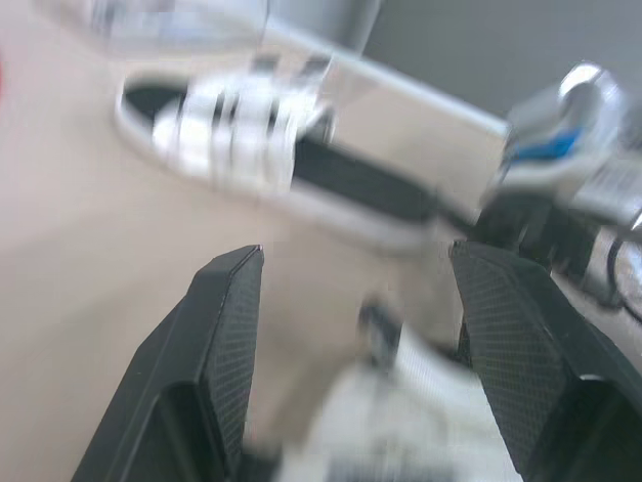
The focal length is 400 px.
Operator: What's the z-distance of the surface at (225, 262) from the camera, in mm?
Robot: Close to 85 mm.
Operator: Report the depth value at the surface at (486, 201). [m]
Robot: 0.235 m, roughly.
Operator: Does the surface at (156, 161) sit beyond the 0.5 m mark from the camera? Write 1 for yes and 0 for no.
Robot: 0
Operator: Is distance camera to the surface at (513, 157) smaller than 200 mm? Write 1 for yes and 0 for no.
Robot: 0
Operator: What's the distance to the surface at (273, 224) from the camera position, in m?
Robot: Approximately 0.251 m.
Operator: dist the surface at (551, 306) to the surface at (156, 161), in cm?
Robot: I'd say 25.4 cm.
